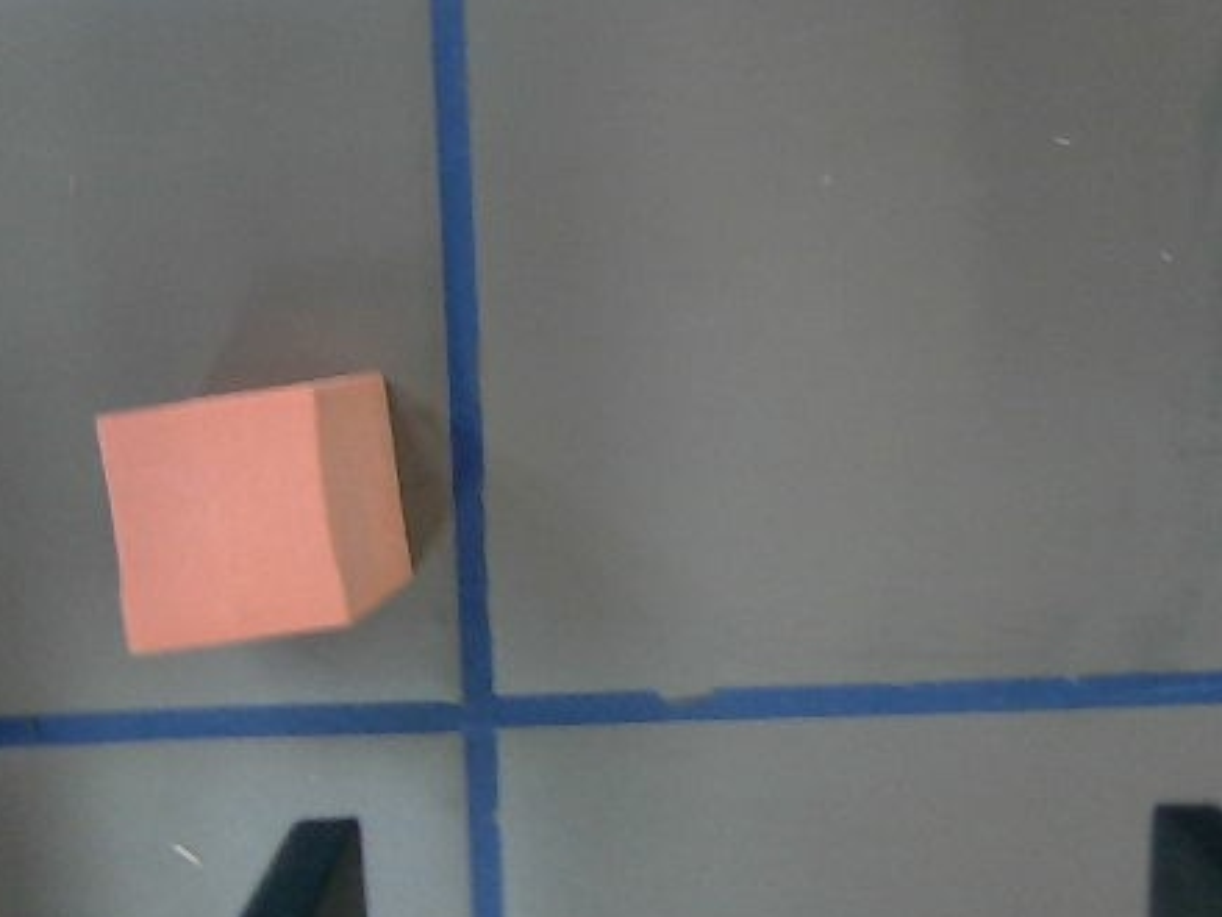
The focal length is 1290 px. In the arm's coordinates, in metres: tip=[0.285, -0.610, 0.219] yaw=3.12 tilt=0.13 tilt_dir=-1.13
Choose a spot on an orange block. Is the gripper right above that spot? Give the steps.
Orange block: pixel (254, 501)
Where the gripper would land: (746, 585)
Gap right in the image ≈ -0.122 m
Gap up in the image ≈ 0.032 m
Image right, in the arm's axes = (cos(yaw), sin(yaw)) = (cos(3.12), sin(3.12)) = (-1.000, 0.022)
Image up, in the arm's axes = (-sin(yaw), cos(yaw)) = (-0.022, -1.000)
Move = gap right × image right + gap up × image up = -0.122 × (-1.000, 0.022) + 0.032 × (-0.022, -1.000) = (0.121, -0.035) m
New position = tip + move = (0.285, -0.610) + (0.121, -0.035) = (0.406, -0.645) m
Distance to move = √(0.121² + (-0.035)²) = 0.126 m
Lined up (within 0.02 m)? 0.126 ≥ 0.02, so no
